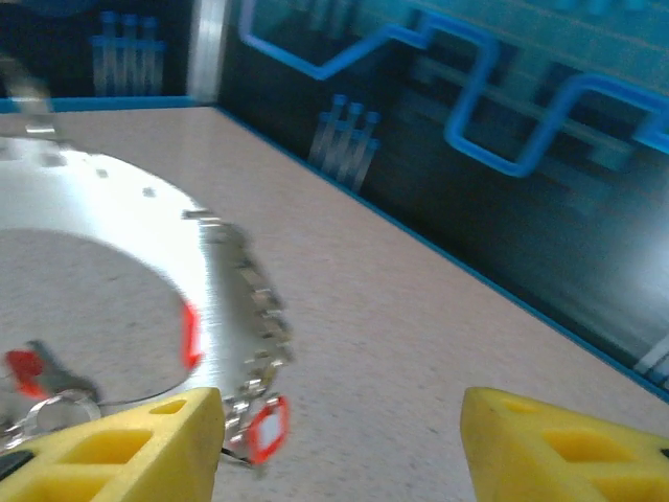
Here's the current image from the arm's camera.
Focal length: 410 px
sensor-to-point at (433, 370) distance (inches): 16.7
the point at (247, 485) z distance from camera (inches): 11.1
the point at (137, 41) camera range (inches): 29.5
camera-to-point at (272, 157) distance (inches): 29.1
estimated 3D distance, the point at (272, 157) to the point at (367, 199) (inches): 7.4
